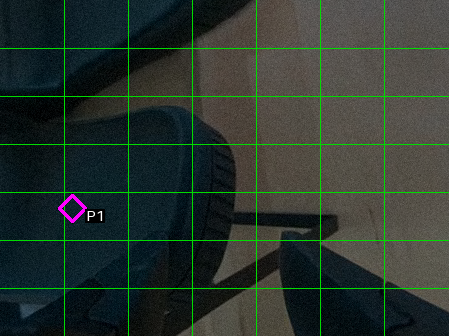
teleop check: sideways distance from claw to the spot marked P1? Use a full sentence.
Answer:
To line the gripper up with the spot marked P1, it needs to move 2.3 in to the left.
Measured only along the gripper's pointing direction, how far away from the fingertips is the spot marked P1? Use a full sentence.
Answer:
The axial distance from the jaws to the spot marked P1 is 1.9 in.
